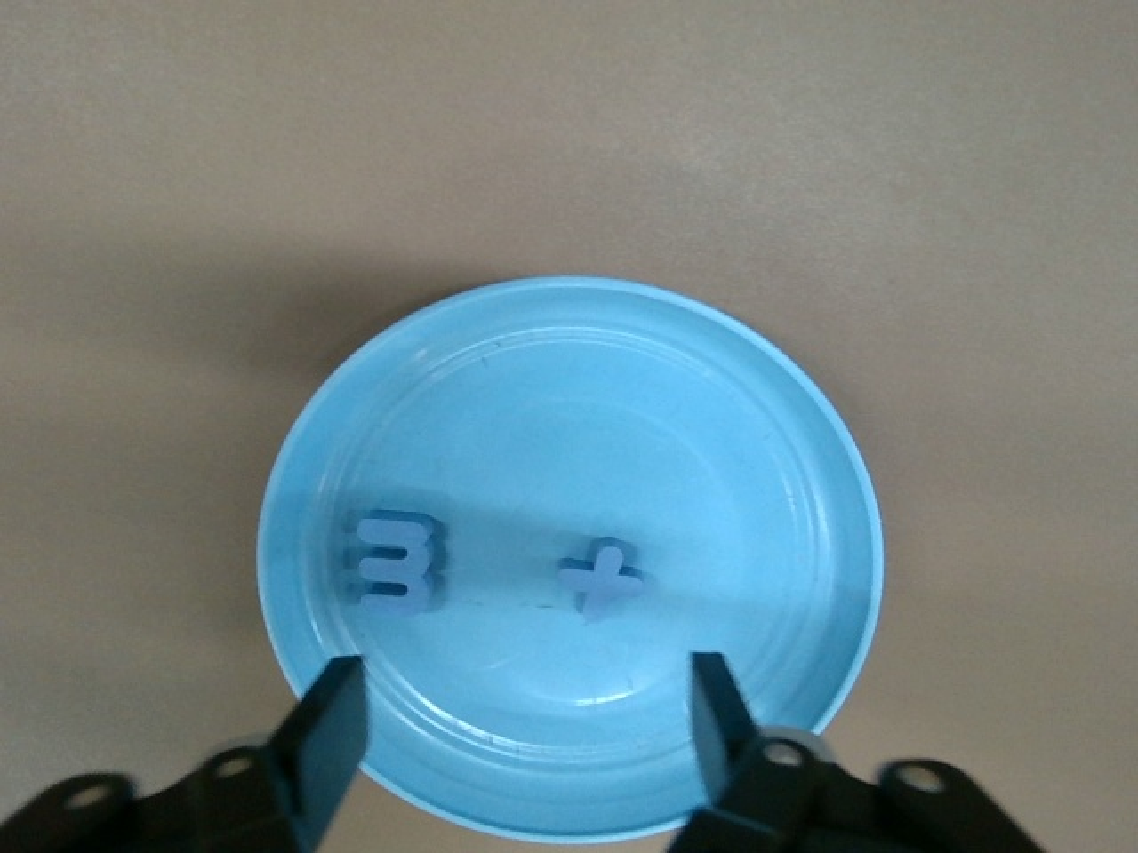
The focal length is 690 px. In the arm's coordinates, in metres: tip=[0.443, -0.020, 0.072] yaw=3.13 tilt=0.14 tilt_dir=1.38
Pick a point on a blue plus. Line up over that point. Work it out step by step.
Blue plus: at (601, 578)
Spot straight below the gripper: (544, 551)
Error right in the image ~ 0.020 m
Error up in the image ~ -0.009 m
Image right, in the arm's axes = (cos(yaw), sin(yaw)) = (cos(3.13), sin(3.13)) = (-1.000, 0.012)
Image up, in the arm's axes = (-sin(yaw), cos(yaw)) = (-0.012, -1.000)
Move = error right * image right + error up * image up = 0.020 * (-1.000, 0.012) + (-0.009) * (-0.012, -1.000) = (-0.020, 0.009) m
Goal = tip + move = (0.443, -0.020) + (-0.020, 0.009) = (0.423, -0.011) m
Distance to move = sqrt((-0.020)**2 + 0.009**2) = 0.022 m
Lined up already (within 0.02 m)? 0.022 >= 0.02, so no
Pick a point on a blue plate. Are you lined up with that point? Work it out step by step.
Blue plate: at (562, 487)
Spot straight below the gripper: (544, 551)
Error right in the image ~ 0.007 m
Error up in the image ~ 0.023 m
Image right, in the arm's axes = (cos(yaw), sin(yaw)) = (cos(3.13), sin(3.13)) = (-1.000, 0.012)
Image up, in the arm's axes = (-sin(yaw), cos(yaw)) = (-0.012, -1.000)
Move = error right * image right + error up * image up = 0.007 * (-1.000, 0.012) + 0.023 * (-0.012, -1.000) = (-0.007, -0.023) m
Goal = tip + move = (0.443, -0.020) + (-0.007, -0.023) = (0.436, -0.043) m
Distance to move = sqrt((-0.007)**2 + (-0.023)**2) = 0.024 m
Lined up (within 0.02 m)? 0.024 >= 0.02, so no
